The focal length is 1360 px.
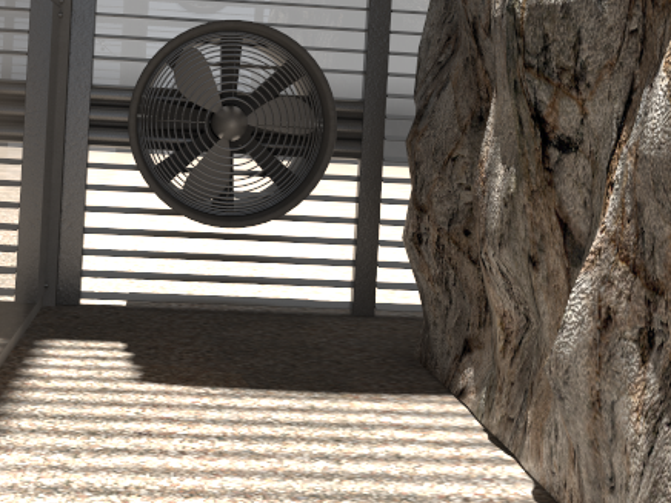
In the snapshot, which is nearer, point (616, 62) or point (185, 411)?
point (616, 62)

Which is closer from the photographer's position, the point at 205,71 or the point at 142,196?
the point at 205,71

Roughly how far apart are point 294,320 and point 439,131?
3059 millimetres

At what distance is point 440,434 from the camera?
7721 mm

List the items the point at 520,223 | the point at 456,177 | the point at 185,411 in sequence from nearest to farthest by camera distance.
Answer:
the point at 520,223 < the point at 185,411 < the point at 456,177

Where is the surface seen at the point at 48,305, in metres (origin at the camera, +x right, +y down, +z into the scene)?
(-2.44, 0.45, 11.65)

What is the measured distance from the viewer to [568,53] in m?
6.16

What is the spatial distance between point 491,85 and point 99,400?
3072 millimetres

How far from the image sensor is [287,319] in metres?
11.7

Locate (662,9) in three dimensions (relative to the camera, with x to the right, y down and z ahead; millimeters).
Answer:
(1286, -949, 5312)

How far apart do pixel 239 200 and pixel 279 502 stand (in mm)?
6002

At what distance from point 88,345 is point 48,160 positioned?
1919 mm

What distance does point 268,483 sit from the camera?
6.51m

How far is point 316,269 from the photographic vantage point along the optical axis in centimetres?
1213

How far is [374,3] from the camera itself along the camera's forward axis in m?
11.8

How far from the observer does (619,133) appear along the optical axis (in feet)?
19.1

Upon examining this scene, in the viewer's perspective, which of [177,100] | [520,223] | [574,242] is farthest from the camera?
[177,100]

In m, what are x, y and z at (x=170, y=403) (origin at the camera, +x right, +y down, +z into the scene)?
(-0.97, 0.89, 8.11)

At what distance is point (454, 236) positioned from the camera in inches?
350

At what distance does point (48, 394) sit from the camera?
26.8ft

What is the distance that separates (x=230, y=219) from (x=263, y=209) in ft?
1.14

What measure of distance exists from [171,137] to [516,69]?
5626mm
